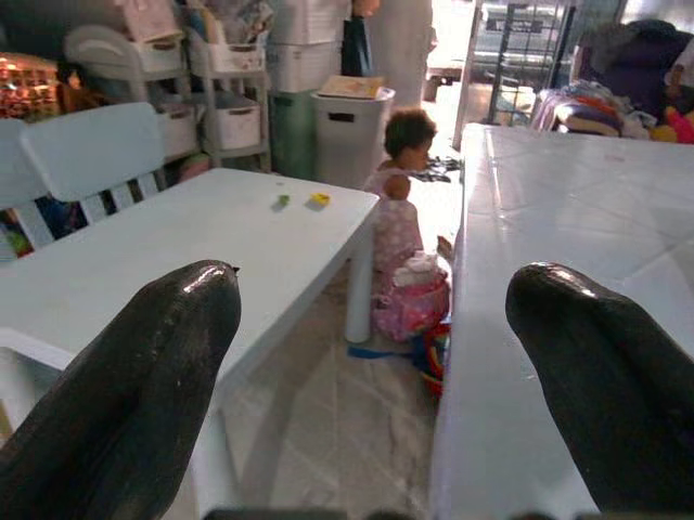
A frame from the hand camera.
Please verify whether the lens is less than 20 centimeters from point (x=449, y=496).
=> yes
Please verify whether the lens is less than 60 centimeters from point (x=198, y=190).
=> no
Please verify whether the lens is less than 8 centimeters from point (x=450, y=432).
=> no
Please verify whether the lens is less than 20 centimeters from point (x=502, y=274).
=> no
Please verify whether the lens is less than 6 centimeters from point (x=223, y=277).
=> no
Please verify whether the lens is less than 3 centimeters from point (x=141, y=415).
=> no
